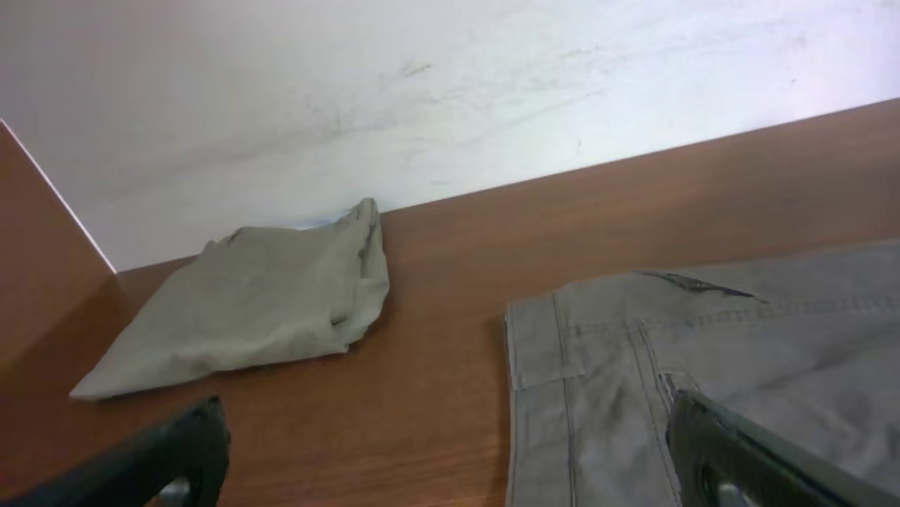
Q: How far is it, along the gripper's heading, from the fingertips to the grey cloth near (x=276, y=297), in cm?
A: I'd say 32.9 cm.
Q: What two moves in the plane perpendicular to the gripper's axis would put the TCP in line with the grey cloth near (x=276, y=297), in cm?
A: The gripper should go 18.0 cm left and 17.3 cm down.
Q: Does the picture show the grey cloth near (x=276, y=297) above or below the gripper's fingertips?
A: In the picture, the grey cloth near (x=276, y=297) is above the gripper's fingertips.
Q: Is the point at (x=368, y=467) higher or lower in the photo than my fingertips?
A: In the photo, the point at (x=368, y=467) appears lower than the fingertips.
